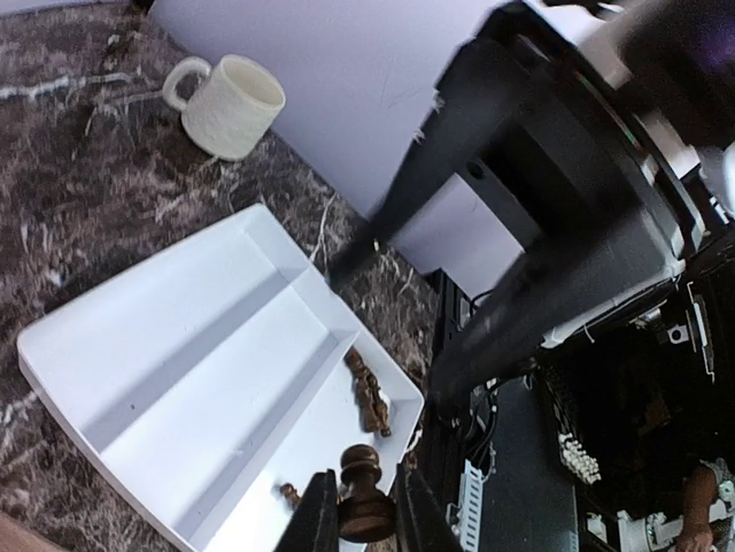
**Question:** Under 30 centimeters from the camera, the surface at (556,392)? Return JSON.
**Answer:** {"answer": false}

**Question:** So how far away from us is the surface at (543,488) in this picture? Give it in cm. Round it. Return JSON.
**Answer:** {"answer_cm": 56}

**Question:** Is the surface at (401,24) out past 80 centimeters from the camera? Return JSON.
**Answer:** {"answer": false}

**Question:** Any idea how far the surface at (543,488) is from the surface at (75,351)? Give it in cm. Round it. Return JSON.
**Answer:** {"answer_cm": 69}

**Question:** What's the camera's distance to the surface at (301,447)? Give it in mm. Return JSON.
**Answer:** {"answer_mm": 303}

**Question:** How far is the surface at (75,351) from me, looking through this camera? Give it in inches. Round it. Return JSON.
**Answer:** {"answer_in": 8}

